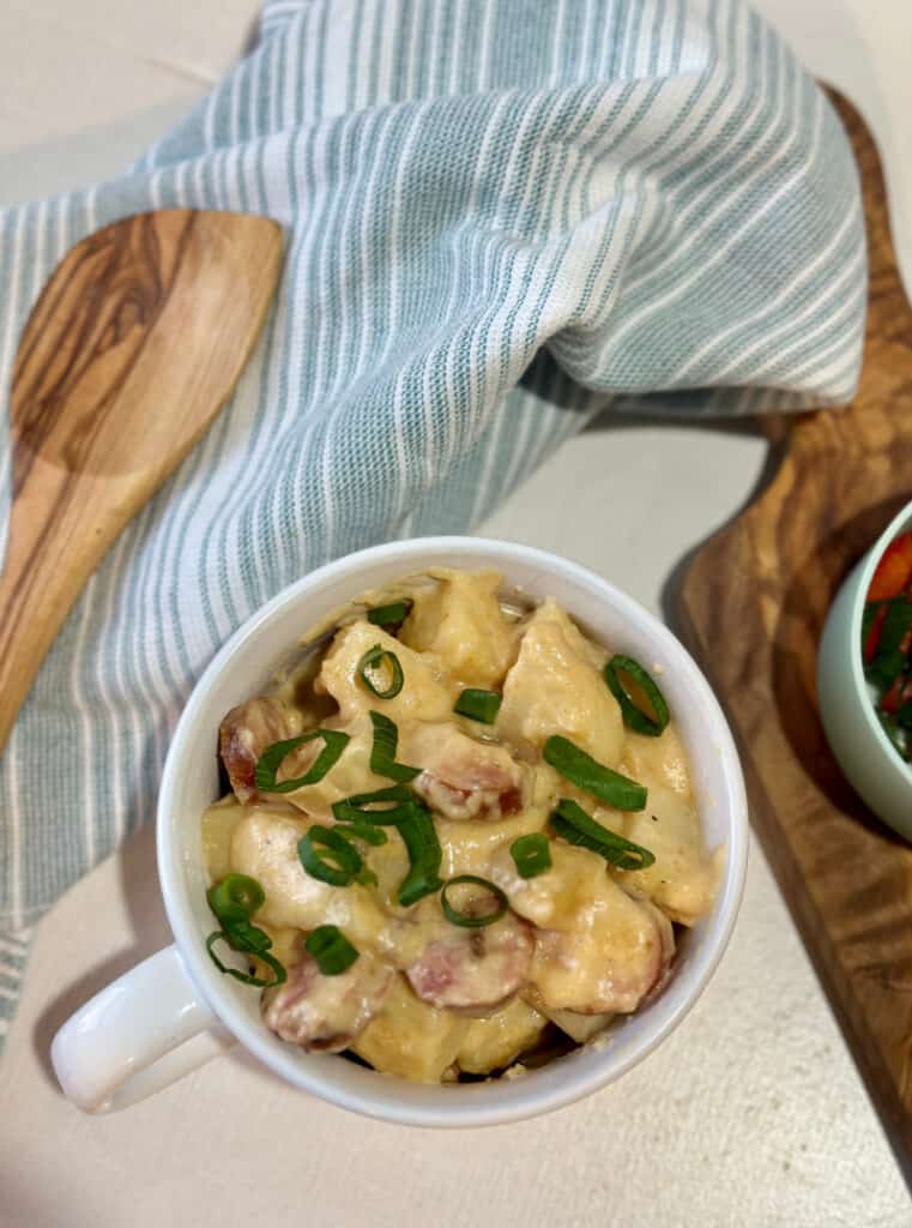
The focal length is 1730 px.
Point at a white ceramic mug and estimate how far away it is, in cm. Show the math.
Position in the image: (223, 1009)
Edge pixels: (61, 1082), (690, 664)
Apparent size = √((690 - 61)² + (1082 - 664)²) = 755 px
True size ≈ 13.8 cm
Distance = focal length · true size / apparent size = 1730 · 13.8 / 755 = 31.6 cm
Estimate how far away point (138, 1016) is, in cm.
30.9
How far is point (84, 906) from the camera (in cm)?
39.2
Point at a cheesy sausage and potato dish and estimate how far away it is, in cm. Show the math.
Position in the image: (453, 835)
Edge pixels: (233, 975), (663, 699)
Apparent size = √((663 - 233)² + (975 - 699)²) = 511 px
True size ≈ 9.2 cm
Distance = focal length · true size / apparent size = 1730 · 9.2 / 511 = 31.1 cm
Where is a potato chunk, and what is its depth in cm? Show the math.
Position in the image: (559, 694)
Edge pixels: (521, 638), (608, 766)
Apparent size = √((608 - 521)² + (766 - 638)²) = 155 px
True size ≈ 2.8 cm
Distance = focal length · true size / apparent size = 1730 · 2.8 / 155 = 31.3 cm
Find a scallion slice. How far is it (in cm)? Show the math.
Position in the image: (598, 837)
Edge pixels: (554, 812), (651, 865)
Apparent size = √((651 - 554)² + (865 - 812)²) = 111 px
True size ≈ 2.0 cm
Distance = focal length · true size / apparent size = 1730 · 2.0 / 111 = 31.2 cm
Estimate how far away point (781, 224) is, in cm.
38.0
